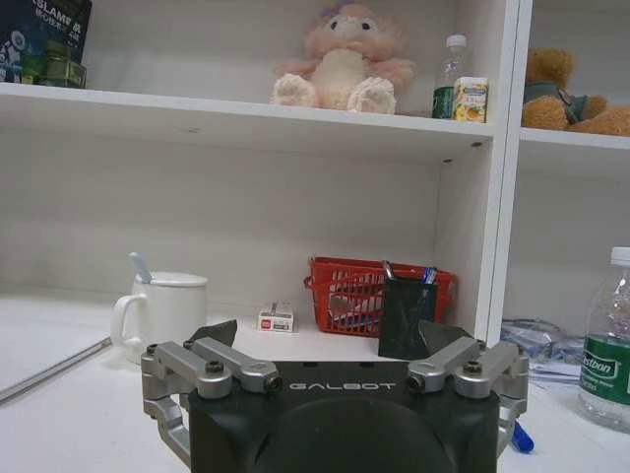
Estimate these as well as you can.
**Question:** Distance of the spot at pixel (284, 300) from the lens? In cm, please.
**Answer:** 80.7 cm.

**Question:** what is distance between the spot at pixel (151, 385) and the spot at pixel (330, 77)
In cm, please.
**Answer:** 61.7 cm.

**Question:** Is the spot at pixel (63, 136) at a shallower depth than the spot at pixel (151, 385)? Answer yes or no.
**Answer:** No.

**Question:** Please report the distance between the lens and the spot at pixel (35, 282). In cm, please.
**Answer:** 81.8 cm.

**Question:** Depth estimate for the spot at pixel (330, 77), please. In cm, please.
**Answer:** 66.5 cm.

